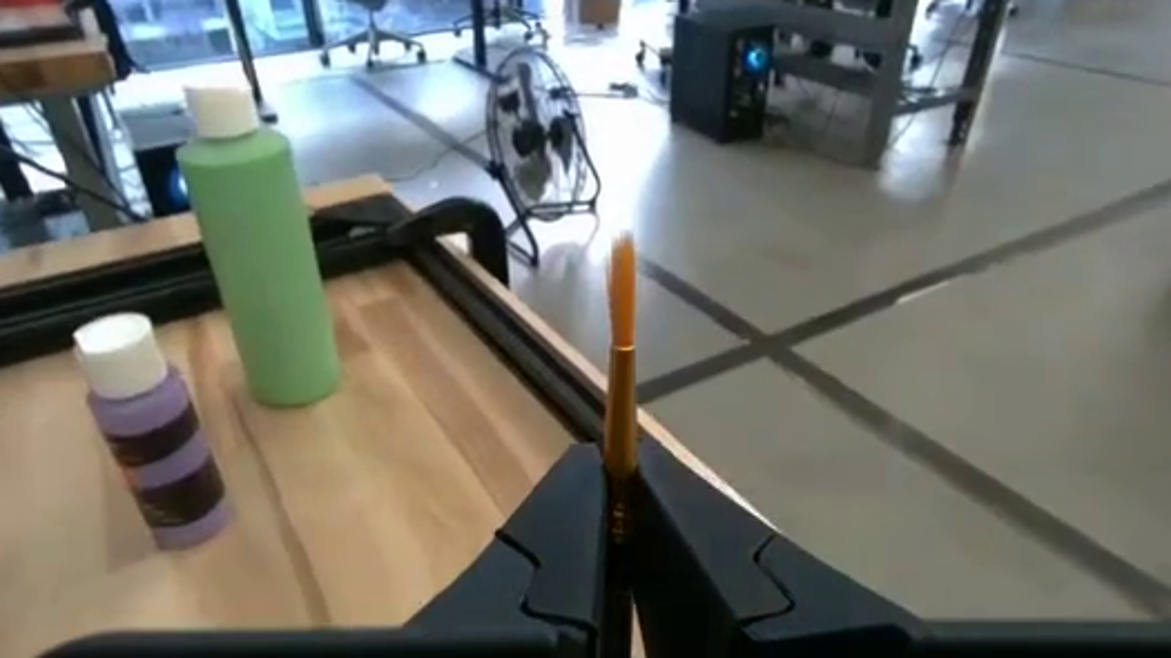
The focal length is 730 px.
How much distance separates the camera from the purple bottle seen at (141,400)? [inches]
That's 10.6 in.
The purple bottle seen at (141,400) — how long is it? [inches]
4.0 in, roughly.
